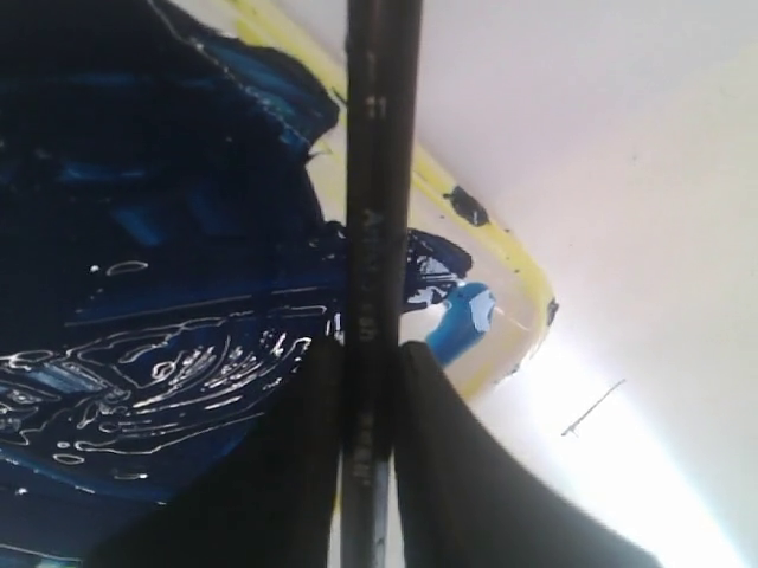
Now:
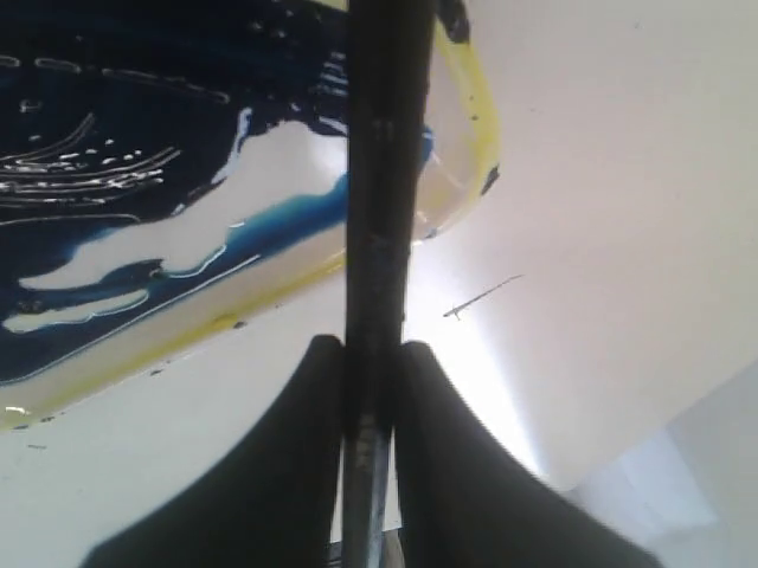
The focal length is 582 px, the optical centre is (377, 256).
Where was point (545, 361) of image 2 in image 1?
[689, 452]
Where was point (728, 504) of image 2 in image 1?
out of view
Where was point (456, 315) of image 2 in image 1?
[573, 432]
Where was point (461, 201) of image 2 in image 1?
[534, 336]
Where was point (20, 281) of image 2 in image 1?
hidden
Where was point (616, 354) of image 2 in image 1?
out of view
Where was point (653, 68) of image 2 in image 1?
[660, 183]
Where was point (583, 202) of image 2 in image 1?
[651, 302]
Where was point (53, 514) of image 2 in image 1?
out of view
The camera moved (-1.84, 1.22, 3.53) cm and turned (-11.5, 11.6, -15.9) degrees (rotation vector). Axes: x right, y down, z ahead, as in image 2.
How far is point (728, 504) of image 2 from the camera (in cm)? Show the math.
Same point in image 1: out of view, so can't triangulate
Estimated depth ≈ 50.8 cm
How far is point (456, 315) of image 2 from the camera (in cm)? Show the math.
Same point in image 1: (573, 432)
Lens distortion: small
With the camera's turn undone = (573, 432) rotated by (11.5, -11.6, 15.9) degrees = (409, 334)
Shift in x = 409 − 456 = -47 px
Pixels from centre = 409 − 377 = 32 px
Depth = (focal length × move right − pixels from centre × move ahead) ÷ shift = (582 × (-1.84) − 32 × 3.53) ÷ (-47) = (-1070.88 − 112.96) ÷ (-47) = -1183.84 ÷ (-47) = 25.2 cm
